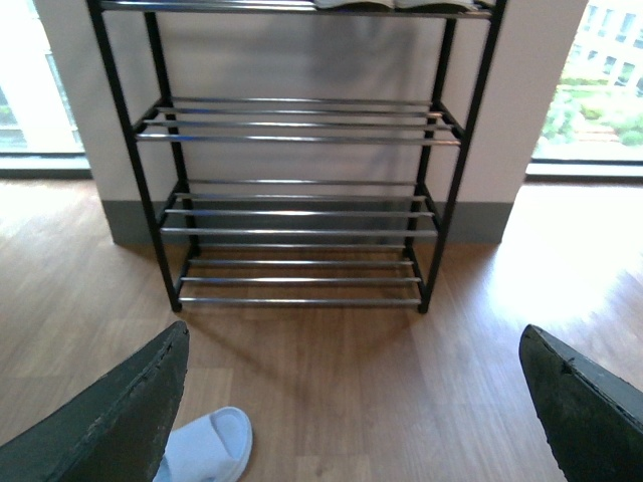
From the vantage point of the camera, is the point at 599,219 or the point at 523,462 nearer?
the point at 523,462

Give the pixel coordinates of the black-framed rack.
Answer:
(300,211)

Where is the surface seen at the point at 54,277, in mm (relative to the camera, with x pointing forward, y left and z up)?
(840, 566, -68)

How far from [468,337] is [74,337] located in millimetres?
719

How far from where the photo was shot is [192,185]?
2.884ft

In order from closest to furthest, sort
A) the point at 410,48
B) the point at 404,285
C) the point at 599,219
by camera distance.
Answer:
the point at 410,48 < the point at 404,285 < the point at 599,219

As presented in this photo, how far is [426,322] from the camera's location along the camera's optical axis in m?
0.773

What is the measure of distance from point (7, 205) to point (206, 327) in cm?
76.7

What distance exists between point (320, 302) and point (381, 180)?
12.06 inches

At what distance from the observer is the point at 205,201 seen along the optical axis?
912 millimetres

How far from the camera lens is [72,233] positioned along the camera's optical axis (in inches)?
38.38

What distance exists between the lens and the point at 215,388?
647 millimetres

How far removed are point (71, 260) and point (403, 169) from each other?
2.510 feet

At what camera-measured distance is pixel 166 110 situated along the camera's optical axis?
2.187 ft

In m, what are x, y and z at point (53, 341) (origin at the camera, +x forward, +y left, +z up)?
(0.703, 0.476, -0.171)

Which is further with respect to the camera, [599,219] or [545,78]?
[599,219]

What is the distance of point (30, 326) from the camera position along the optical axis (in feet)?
2.387

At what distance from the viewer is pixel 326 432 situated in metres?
0.595
